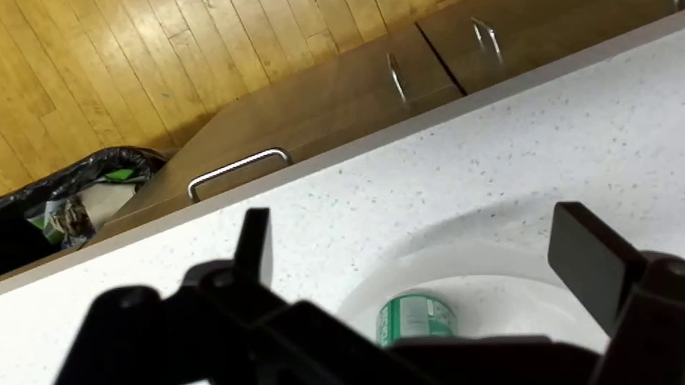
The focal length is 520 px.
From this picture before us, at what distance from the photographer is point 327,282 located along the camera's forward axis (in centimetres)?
37.8

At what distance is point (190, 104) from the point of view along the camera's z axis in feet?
3.963

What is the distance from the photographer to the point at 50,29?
1.143 m

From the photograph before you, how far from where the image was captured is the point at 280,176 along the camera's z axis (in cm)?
36.0

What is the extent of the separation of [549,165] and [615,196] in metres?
0.047

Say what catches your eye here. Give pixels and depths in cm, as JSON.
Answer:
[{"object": "bowl", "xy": [487, 260], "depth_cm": 36.2}, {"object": "can", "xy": [416, 317], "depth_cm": 35.4}]

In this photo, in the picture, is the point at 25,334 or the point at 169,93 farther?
the point at 169,93

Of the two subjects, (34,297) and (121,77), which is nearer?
(34,297)

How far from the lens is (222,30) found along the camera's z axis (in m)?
1.140

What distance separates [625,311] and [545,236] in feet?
0.869

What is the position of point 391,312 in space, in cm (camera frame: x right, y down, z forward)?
(3.3, 8.3, 36.6)

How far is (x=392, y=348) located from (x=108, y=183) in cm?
75.0

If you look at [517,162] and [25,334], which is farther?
[25,334]

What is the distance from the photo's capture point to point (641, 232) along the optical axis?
0.348 metres

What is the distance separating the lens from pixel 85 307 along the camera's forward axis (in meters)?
0.396

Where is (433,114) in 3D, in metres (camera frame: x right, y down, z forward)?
(0.058, -0.050, 0.337)

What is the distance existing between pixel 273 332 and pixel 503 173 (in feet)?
0.896

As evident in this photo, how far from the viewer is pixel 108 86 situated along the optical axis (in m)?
1.194
